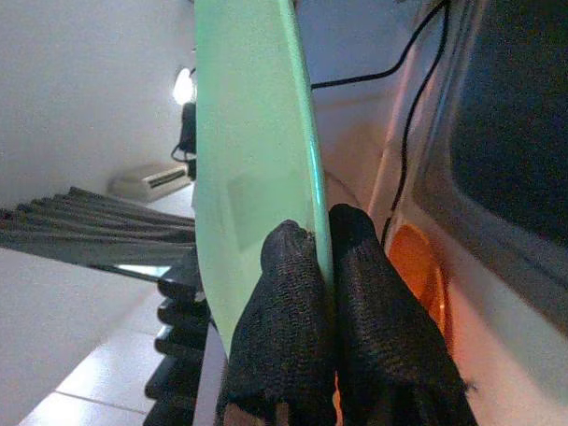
the surface at (x=347, y=208) distance from lens: 9 centimeters.
nearest to cam (the surface at (x=357, y=65)|the surface at (x=272, y=278)): The surface at (x=272, y=278).
range to the surface at (x=430, y=247): 37 centimeters.
point-to-point distance the surface at (x=432, y=261)–the surface at (x=406, y=183): 18 centimeters.
